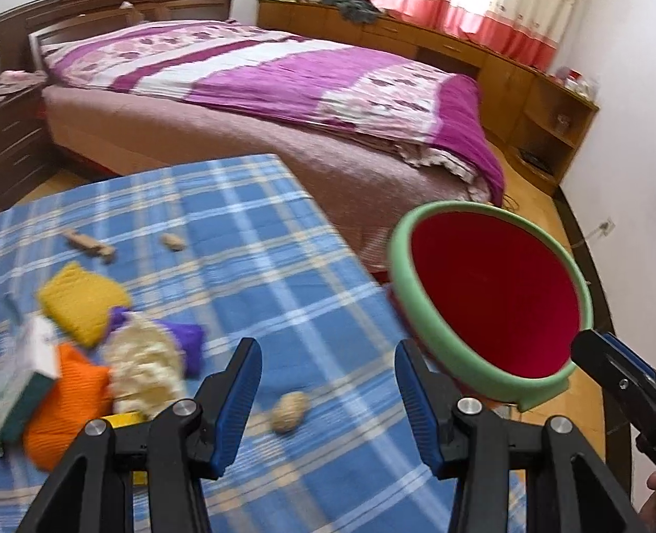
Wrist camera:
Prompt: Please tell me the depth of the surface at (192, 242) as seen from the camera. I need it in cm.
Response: around 29 centimeters

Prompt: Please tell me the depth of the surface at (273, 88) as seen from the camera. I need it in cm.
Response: around 77 centimeters

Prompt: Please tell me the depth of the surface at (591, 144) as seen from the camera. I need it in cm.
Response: around 145 centimeters

